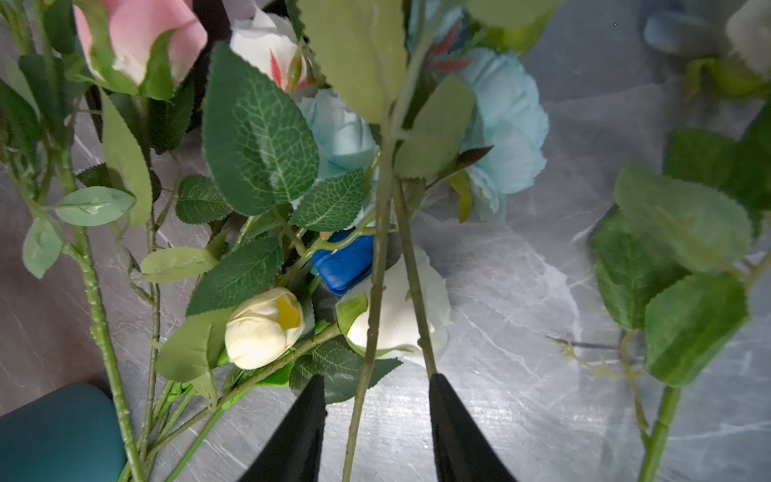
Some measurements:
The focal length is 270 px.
Q1. If the gripper moves 11 centimeters in the direction it points, is it still short of the blue vase at pixel (60, 436), or not?
A1. nope

Q2. Up or down, in the image from the gripper's camera, to point the fingers at the blue vase at pixel (60, 436)?
A2. down

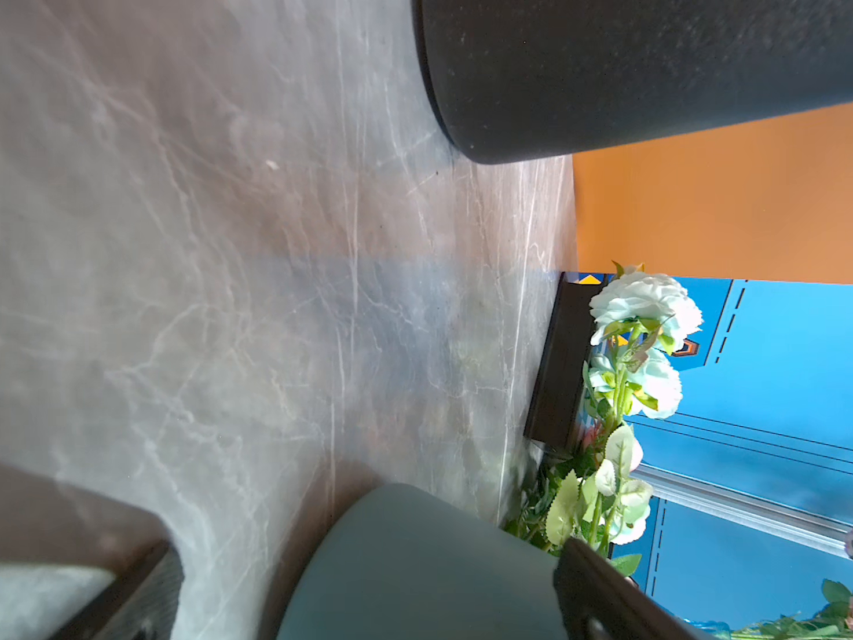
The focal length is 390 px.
Q3. If the gripper moves 4.9 centimeters in the direction it points, is it still short of the black vase at pixel (549, 78), or not?
A3. yep

Q4. Up or down, in the image from the gripper's camera, to point the fingers at the black vase at pixel (549, 78)?
A4. up

